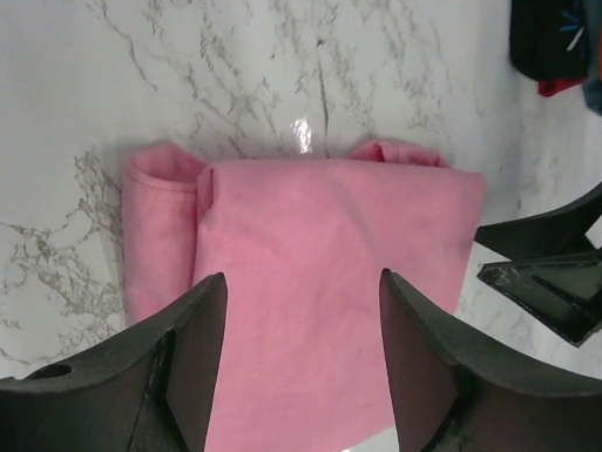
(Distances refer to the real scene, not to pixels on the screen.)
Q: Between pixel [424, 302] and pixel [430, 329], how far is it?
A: 1.7 cm
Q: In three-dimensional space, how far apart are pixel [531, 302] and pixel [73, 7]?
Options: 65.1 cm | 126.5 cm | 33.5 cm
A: 33.5 cm
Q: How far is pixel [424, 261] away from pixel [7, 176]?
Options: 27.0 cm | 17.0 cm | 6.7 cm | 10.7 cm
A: 27.0 cm
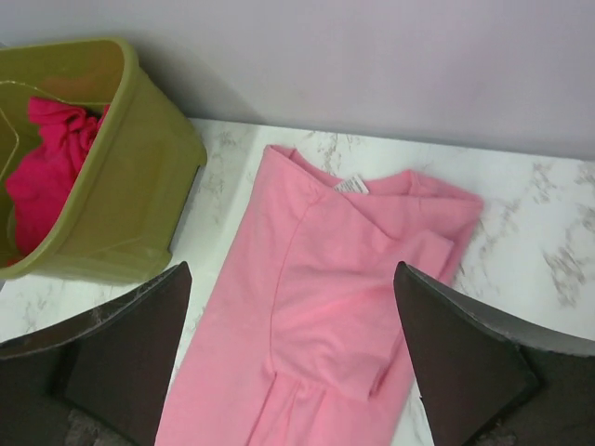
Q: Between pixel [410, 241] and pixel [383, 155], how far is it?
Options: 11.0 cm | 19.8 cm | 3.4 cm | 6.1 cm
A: 11.0 cm
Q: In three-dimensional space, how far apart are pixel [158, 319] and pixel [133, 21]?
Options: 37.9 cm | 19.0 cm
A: 37.9 cm
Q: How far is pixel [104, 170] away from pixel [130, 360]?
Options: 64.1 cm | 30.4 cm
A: 30.4 cm
